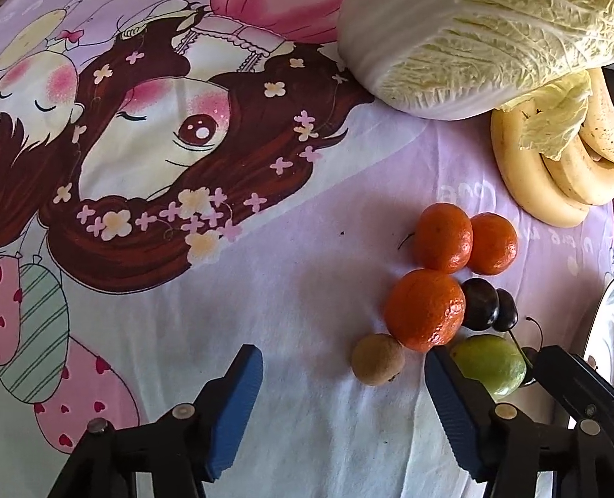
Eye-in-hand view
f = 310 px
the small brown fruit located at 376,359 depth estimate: 131 millimetres
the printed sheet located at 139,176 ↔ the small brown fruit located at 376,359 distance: 147 millimetres
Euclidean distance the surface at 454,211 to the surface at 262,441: 149 millimetres
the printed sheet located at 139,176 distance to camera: 140 millimetres
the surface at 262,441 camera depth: 126 millimetres
